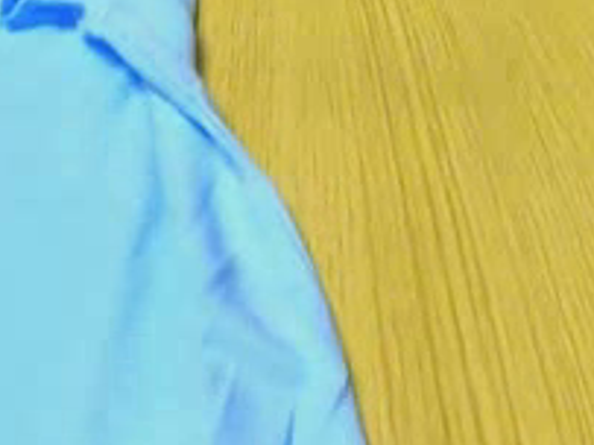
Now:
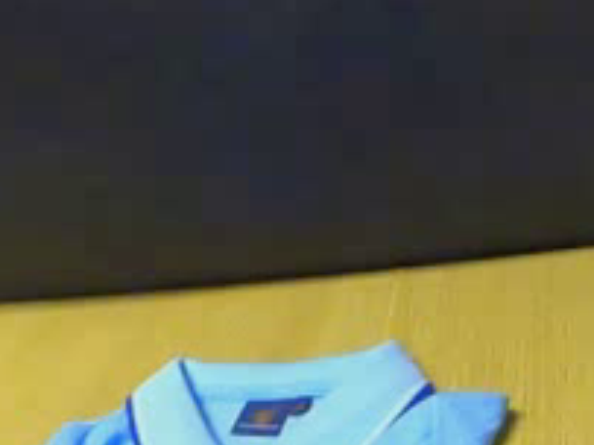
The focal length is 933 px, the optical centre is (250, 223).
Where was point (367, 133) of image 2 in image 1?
out of view
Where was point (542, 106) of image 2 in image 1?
out of view
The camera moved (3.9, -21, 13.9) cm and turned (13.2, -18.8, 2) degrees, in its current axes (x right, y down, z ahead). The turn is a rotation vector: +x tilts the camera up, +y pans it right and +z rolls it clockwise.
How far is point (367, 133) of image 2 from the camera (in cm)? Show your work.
Same point in image 1: out of view, so can't triangulate
Estimated depth ≈ 55.9 cm
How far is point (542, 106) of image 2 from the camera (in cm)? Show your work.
Same point in image 1: out of view, so can't triangulate
Estimated depth ≈ 52.4 cm
